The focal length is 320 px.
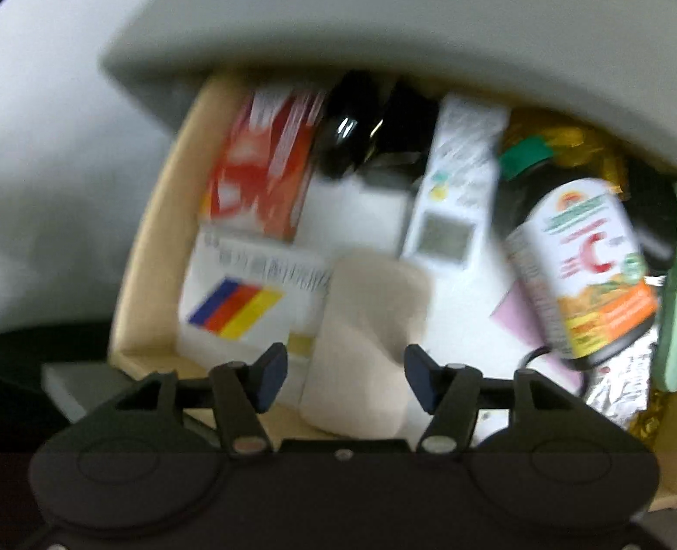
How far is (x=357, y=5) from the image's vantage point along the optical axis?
8.2 cm

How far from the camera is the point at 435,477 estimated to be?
0.148 ft

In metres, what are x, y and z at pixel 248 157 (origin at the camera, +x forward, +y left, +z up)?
(0.197, 0.060, 0.077)

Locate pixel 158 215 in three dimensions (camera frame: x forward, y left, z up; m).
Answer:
(0.176, 0.112, 0.037)

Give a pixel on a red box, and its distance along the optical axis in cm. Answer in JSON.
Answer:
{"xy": [260, 165], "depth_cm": 19.5}

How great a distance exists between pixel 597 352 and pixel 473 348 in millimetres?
73

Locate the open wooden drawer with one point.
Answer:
(143, 234)

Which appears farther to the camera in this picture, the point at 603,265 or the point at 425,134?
the point at 425,134

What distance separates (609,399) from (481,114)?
21.0 centimetres

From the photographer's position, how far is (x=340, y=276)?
0.188 meters

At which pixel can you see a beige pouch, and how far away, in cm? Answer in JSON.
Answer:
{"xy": [364, 334], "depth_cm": 18.1}

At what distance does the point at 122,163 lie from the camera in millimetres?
291

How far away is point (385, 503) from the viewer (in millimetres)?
40

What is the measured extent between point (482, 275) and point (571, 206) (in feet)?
0.216

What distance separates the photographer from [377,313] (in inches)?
7.13

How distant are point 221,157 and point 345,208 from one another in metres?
0.093

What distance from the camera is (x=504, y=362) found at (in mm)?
165

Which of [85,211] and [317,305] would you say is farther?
[85,211]

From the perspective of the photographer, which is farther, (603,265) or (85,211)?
(85,211)

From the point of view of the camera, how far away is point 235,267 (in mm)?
201
